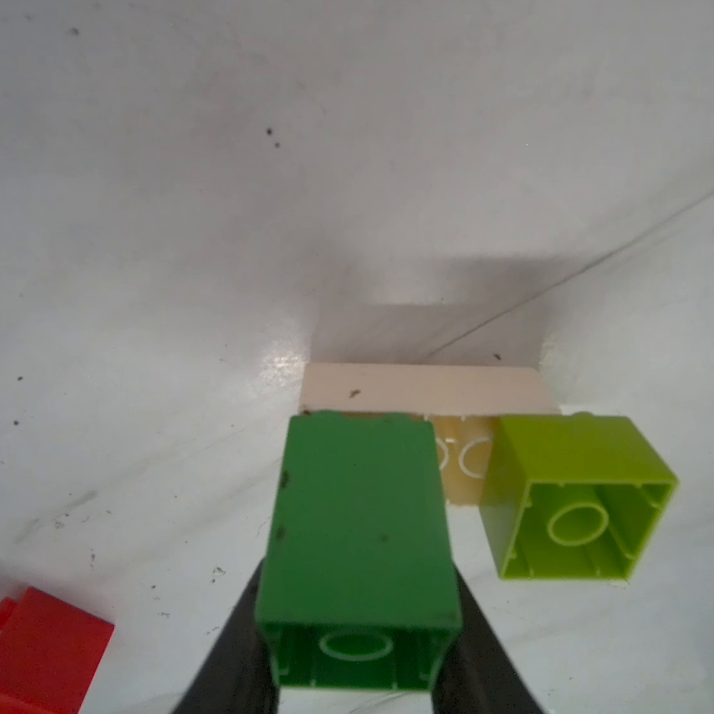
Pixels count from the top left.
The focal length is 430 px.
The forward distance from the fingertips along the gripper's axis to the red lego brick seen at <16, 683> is 0.022 meters.
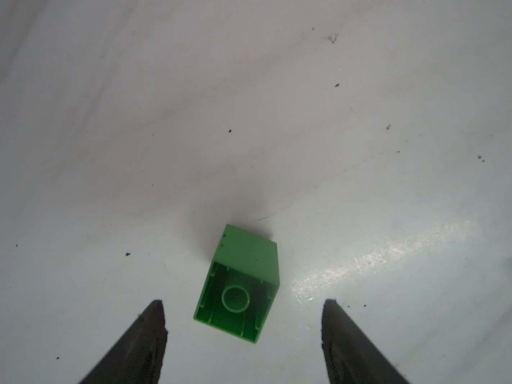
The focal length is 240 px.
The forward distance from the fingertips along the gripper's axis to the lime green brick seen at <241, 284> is 0.018 meters.
